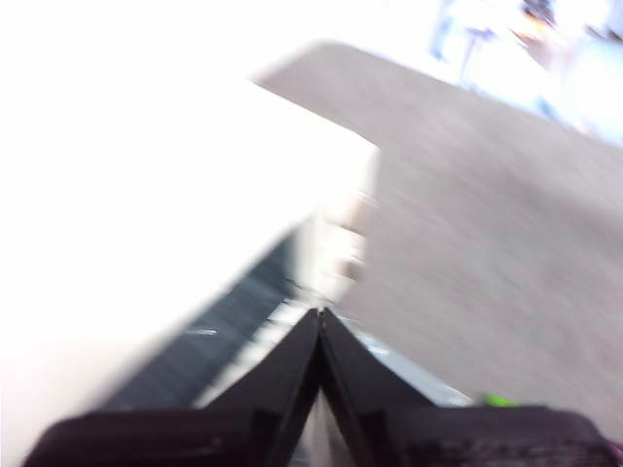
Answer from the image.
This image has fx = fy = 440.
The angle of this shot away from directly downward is 41 degrees.
